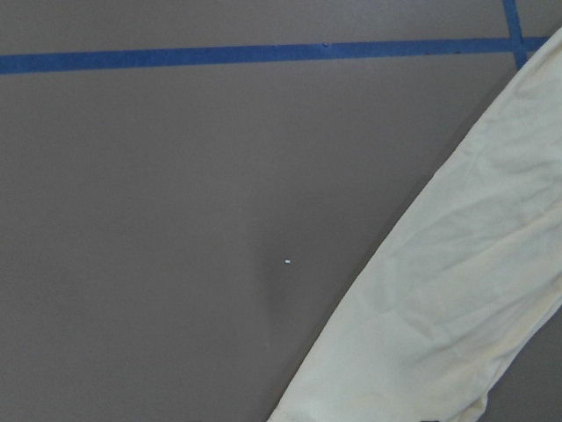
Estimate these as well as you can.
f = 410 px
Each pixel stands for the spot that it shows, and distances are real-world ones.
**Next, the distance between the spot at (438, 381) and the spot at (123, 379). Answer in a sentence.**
The spot at (438, 381) and the spot at (123, 379) are 16.7 cm apart.

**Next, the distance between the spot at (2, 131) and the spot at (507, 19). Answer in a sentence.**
The spot at (2, 131) and the spot at (507, 19) are 30.7 cm apart.

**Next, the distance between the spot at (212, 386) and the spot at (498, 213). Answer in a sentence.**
The spot at (212, 386) and the spot at (498, 213) are 19.1 cm apart.

